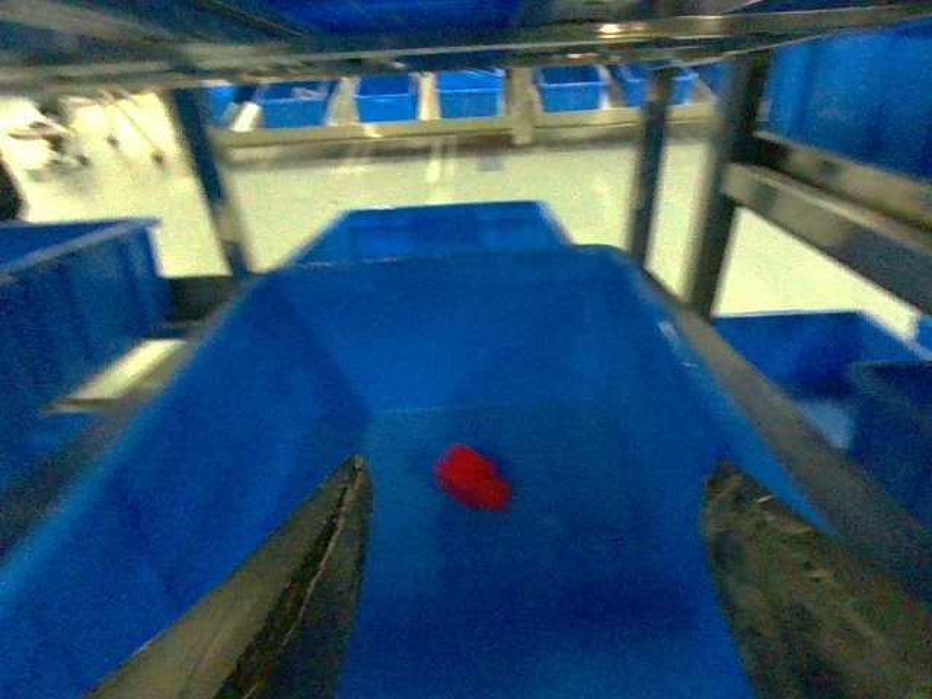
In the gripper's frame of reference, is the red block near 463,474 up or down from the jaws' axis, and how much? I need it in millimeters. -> 245 mm down
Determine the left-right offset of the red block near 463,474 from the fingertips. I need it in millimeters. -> 22 mm to the left
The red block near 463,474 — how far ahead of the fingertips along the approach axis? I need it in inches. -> 11.4 in
